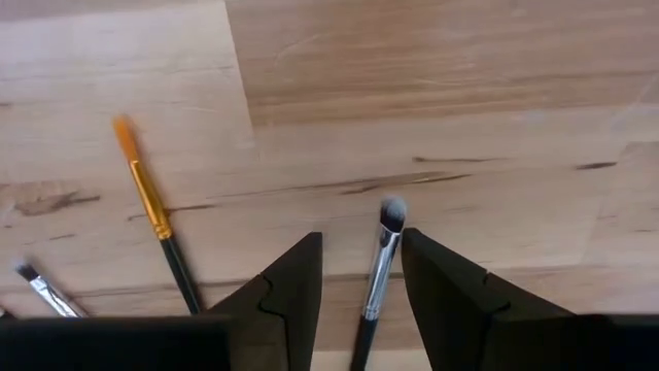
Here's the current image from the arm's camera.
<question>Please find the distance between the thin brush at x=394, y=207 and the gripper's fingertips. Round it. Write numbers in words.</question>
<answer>Two centimetres</answer>
